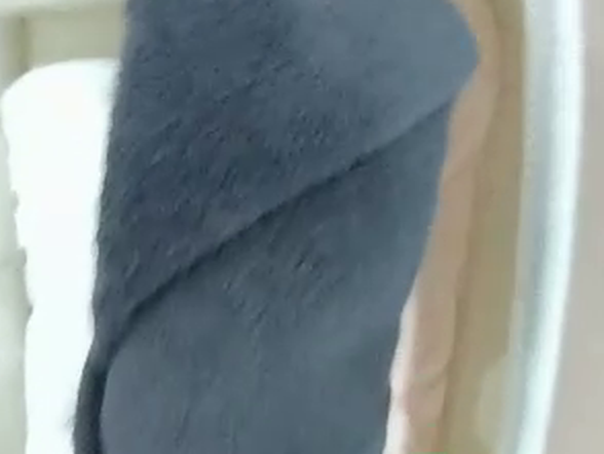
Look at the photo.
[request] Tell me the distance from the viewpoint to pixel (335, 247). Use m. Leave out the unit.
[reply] 0.150
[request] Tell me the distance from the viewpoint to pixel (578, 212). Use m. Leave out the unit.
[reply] 0.273
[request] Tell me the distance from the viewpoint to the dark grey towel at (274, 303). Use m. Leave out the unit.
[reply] 0.151
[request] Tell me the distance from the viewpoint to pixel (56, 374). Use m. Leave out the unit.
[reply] 0.243
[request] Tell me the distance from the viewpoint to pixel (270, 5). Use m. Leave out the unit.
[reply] 0.146
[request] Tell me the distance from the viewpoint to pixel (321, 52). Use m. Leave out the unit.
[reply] 0.145
